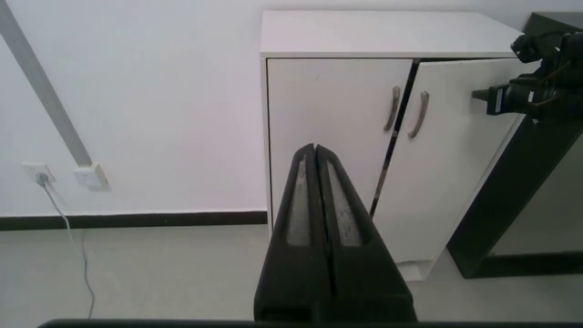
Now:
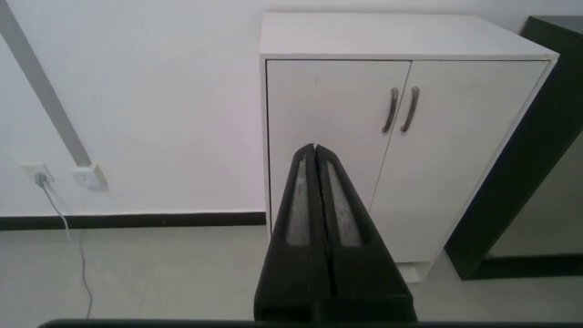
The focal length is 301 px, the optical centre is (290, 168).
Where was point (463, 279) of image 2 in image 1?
[465, 277]
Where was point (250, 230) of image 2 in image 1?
[251, 229]
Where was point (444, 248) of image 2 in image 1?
[447, 246]
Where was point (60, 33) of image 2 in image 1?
[60, 33]
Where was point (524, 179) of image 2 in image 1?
[526, 177]
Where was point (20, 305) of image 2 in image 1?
[22, 305]
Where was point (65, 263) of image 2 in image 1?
[67, 263]
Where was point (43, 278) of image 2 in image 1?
[45, 278]
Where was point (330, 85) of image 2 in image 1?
[331, 83]
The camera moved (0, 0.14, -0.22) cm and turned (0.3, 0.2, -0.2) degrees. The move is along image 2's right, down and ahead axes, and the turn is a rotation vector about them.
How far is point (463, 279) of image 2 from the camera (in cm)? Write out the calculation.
Same point in image 1: (465, 277)
Lens distortion: small
Without the rotation = (465, 277) rotated by (-0.3, -0.2, 0.2) degrees = (464, 279)
Shift in x = 464 - 463 = 1 px, too small to triangulate
Depth ≈ 98.4 cm
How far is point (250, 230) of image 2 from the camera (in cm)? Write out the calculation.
Same point in image 1: (251, 229)
Lens distortion: small
Without the rotation = (251, 229) rotated by (-0.3, -0.2, 0.2) degrees = (250, 231)
Shift in y = 231 - 230 = 1 px, too small to triangulate
Depth ≈ 111.6 cm
